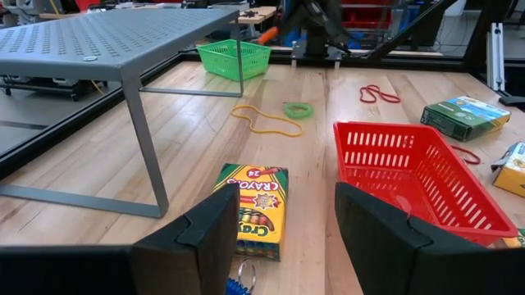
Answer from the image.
> Please identify which of the yellow-green crayon box located at (256, 207) and the stand located at (98, 41) is closest to the gripper fingertips.
yellow-green crayon box
